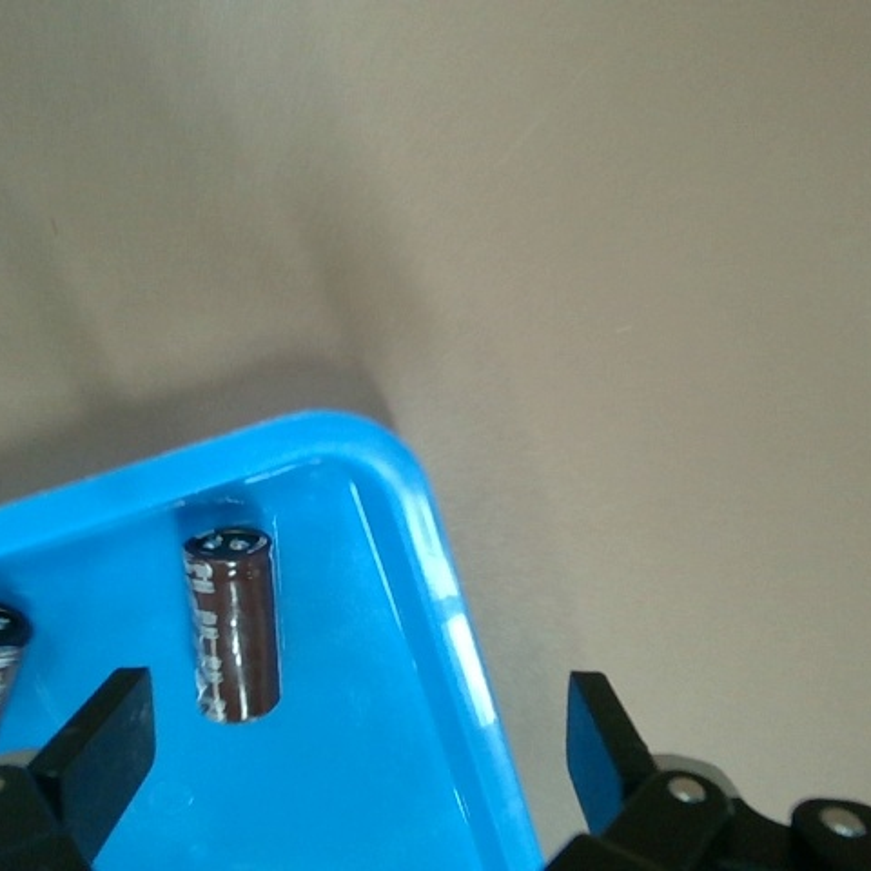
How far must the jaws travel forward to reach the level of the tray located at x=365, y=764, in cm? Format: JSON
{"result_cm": 11.0}
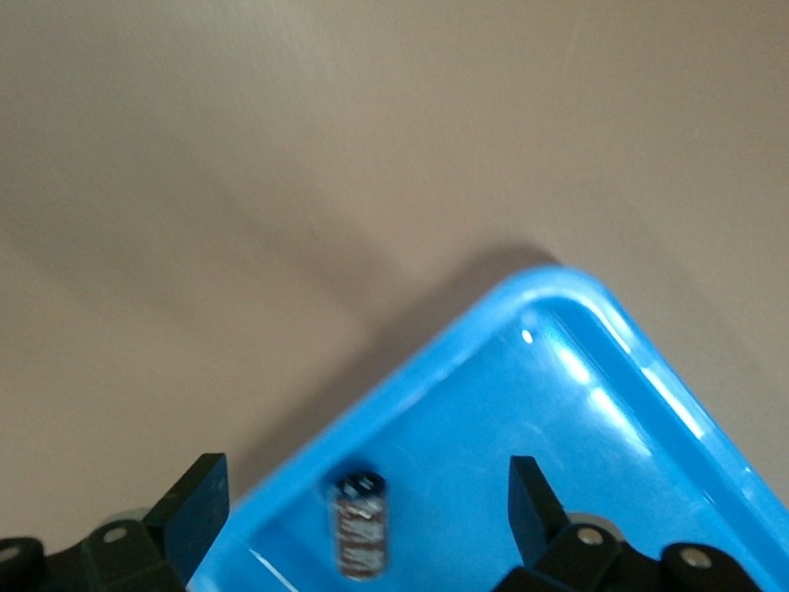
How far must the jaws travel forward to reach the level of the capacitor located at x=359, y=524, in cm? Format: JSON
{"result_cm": 6.4}
